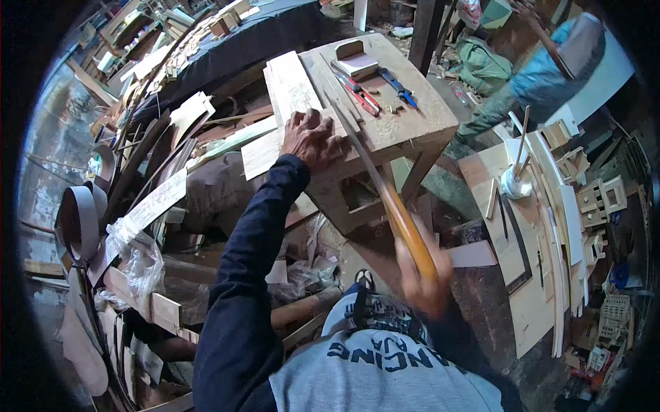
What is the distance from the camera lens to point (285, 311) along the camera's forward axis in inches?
35.52

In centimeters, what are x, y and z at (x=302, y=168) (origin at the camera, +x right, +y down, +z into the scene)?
(-6.8, -7.7, 36.0)

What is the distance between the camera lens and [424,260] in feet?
0.797

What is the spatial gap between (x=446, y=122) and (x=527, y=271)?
0.456 m

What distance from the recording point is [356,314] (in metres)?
0.442

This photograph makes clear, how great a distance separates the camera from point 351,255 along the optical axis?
1.328m

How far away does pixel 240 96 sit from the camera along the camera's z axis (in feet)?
4.979

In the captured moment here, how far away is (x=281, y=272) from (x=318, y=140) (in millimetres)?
712

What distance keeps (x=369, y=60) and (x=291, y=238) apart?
3.981 feet

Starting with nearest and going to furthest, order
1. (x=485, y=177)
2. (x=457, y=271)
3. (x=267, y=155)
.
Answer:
(x=267, y=155), (x=485, y=177), (x=457, y=271)

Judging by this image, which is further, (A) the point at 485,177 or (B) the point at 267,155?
(A) the point at 485,177

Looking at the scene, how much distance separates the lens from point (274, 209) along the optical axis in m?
0.330

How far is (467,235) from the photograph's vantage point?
917 mm

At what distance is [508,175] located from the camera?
0.415 meters

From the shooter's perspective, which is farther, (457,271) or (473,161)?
(457,271)

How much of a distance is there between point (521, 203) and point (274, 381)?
0.667 m

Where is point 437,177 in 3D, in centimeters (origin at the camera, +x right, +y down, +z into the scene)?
(66.5, -24.7, 134.4)

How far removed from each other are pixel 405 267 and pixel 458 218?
4.373ft

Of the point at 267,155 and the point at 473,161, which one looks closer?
the point at 267,155

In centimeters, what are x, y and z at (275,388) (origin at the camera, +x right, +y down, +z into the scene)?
(-6.5, 17.1, 14.4)

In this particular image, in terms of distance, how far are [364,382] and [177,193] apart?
69.0 cm

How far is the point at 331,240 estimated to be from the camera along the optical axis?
4.510ft

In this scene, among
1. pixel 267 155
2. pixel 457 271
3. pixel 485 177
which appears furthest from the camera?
pixel 457 271
